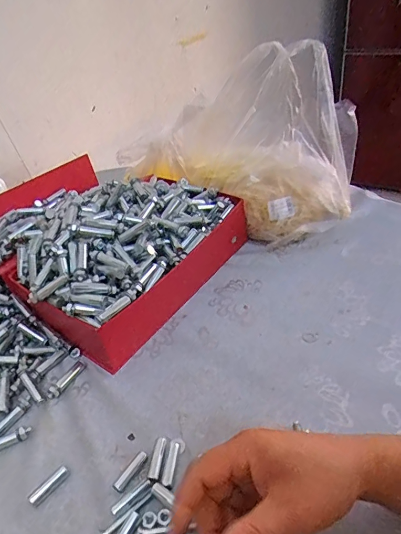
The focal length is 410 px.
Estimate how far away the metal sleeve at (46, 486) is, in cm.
38.3
